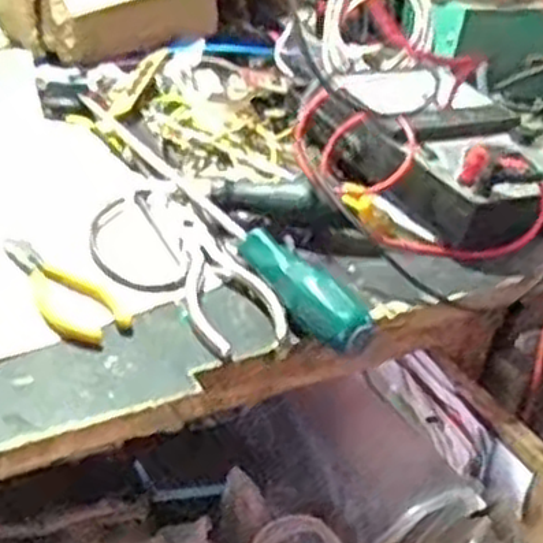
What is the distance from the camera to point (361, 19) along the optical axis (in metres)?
0.764

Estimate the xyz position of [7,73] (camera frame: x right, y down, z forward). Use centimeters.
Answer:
(-19.0, -14.2, 67.5)

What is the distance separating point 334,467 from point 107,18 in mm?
379

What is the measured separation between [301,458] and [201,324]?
149mm

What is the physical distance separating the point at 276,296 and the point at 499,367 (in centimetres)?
24.0

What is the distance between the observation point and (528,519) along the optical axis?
1.832 ft

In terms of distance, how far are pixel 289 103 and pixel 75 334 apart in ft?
0.903

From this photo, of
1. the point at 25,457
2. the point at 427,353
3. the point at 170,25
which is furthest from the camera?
the point at 170,25

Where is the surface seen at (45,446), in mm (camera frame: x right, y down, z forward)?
(-99, 77, 399)

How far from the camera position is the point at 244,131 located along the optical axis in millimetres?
635

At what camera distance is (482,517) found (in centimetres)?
56.4

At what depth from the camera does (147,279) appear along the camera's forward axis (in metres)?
0.506

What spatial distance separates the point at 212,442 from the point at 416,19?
0.370 meters

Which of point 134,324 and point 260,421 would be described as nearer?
point 134,324

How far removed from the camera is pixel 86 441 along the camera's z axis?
1.342ft

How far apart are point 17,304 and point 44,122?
192mm

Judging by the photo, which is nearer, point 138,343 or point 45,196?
point 138,343

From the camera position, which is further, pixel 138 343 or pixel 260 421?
pixel 260 421

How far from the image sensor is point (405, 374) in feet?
1.999

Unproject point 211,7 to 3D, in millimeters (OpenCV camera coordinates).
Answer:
(-49, -206, 758)

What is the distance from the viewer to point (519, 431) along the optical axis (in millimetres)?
563

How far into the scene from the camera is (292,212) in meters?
0.561

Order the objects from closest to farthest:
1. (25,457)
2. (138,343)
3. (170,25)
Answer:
1. (25,457)
2. (138,343)
3. (170,25)
